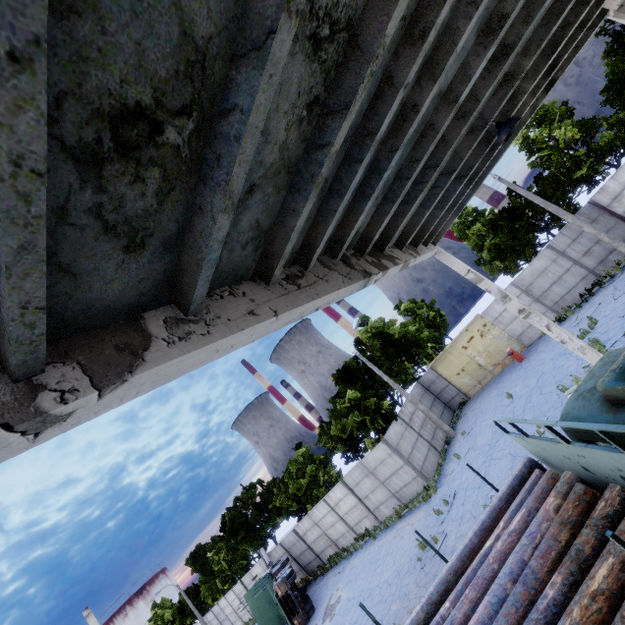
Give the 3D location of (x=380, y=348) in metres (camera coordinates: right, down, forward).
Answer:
(6.38, 3.33, 29.33)

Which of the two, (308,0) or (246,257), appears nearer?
(308,0)

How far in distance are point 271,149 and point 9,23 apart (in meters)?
2.01

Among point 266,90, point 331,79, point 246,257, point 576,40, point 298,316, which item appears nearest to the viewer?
point 266,90

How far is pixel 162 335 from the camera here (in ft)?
8.52

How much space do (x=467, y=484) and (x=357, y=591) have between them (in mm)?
8756

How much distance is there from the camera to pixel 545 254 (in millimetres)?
19976

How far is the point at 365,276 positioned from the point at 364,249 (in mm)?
1070

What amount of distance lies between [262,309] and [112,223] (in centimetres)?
175

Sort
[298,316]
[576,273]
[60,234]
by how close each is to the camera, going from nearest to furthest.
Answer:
[60,234], [298,316], [576,273]

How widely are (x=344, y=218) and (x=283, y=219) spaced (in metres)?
2.12

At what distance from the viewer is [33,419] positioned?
5.74 feet

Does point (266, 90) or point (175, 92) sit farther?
point (266, 90)

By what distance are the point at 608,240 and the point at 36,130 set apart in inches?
955

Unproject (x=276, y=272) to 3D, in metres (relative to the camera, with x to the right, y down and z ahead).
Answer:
(-0.44, -0.49, 3.88)

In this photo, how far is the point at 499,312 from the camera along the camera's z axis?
2229 cm

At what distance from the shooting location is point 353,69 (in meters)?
2.79

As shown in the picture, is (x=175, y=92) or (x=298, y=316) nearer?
(x=175, y=92)

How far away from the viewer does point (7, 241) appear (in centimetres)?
135

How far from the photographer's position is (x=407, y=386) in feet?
88.8

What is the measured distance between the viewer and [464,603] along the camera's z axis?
13.7 feet

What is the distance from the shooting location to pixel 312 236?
4.57 m

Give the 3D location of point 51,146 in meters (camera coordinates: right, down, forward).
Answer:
(-1.26, -0.80, 1.51)
